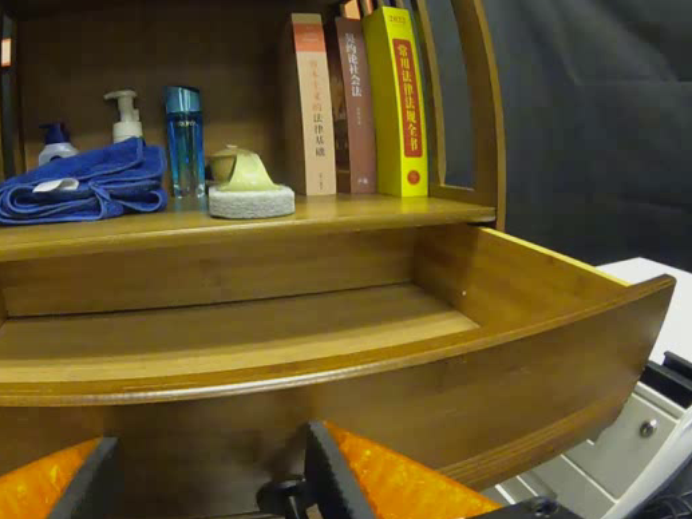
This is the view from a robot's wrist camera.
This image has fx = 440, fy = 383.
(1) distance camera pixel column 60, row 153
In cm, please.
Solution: I'd say 55.5 centimetres.
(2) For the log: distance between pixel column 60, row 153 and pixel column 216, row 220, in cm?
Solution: I'd say 37.8 centimetres.
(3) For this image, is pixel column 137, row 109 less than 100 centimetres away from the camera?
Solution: Yes.
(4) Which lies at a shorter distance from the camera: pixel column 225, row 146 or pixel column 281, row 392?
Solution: Pixel column 281, row 392, I think.
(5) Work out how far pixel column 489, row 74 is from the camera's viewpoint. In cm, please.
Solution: 42.6 centimetres.
